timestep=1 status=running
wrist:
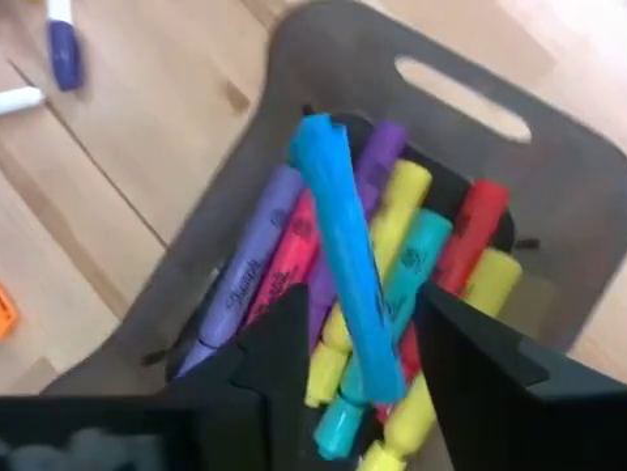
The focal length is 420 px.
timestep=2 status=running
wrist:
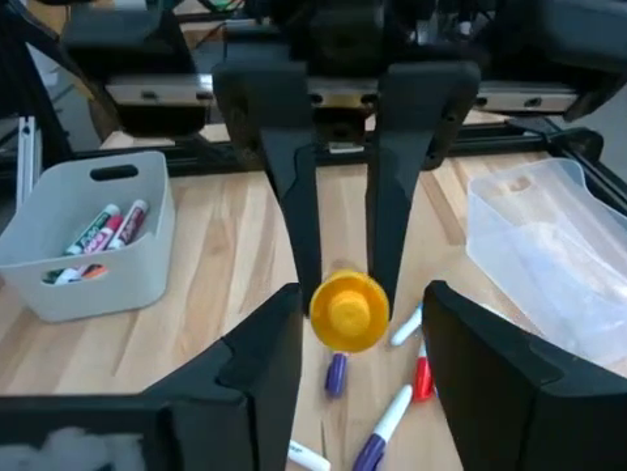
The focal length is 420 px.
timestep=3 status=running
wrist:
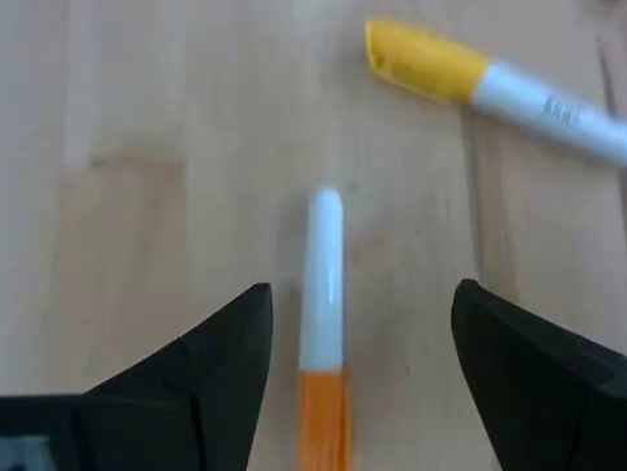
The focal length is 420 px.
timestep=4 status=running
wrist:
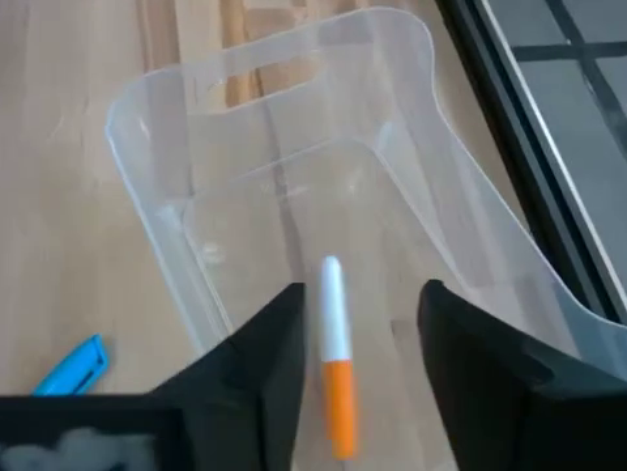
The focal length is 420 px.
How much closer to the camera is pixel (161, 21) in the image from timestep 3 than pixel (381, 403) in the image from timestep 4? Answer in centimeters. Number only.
5
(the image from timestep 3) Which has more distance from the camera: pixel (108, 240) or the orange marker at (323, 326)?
pixel (108, 240)
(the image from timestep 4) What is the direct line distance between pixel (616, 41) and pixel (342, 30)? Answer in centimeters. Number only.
190
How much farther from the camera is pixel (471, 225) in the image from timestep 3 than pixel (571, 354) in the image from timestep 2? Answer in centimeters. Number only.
6
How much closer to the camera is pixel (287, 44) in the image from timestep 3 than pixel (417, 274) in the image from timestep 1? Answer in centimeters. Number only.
5
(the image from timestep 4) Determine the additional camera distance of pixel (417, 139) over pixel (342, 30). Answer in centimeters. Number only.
7
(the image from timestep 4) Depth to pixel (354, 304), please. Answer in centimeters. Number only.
21
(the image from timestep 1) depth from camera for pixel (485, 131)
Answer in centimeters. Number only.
17
